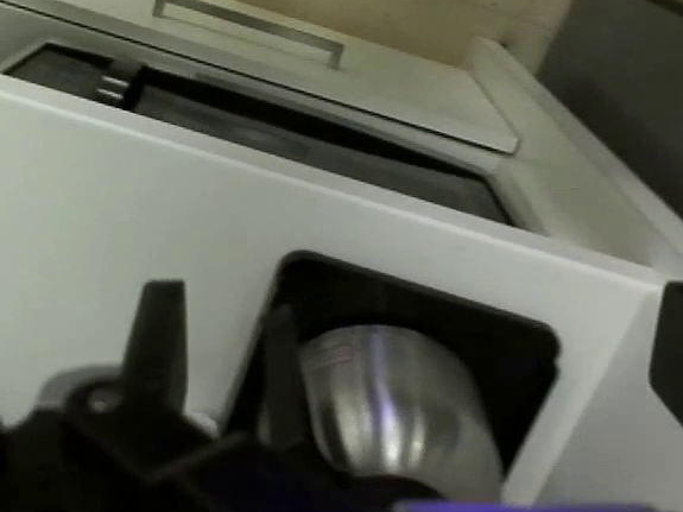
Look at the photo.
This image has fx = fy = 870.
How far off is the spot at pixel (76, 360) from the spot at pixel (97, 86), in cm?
Roughly 30.6 centimeters in a straight line.
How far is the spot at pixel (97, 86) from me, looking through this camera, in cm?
Looks like 82.9 centimeters.
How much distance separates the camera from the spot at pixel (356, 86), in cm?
Depth: 107.8 centimeters.
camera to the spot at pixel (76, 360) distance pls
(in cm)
Looks like 65.1 centimeters.
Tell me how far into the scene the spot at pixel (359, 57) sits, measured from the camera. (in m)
1.217 meters or so.
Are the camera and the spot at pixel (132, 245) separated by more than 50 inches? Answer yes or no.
no
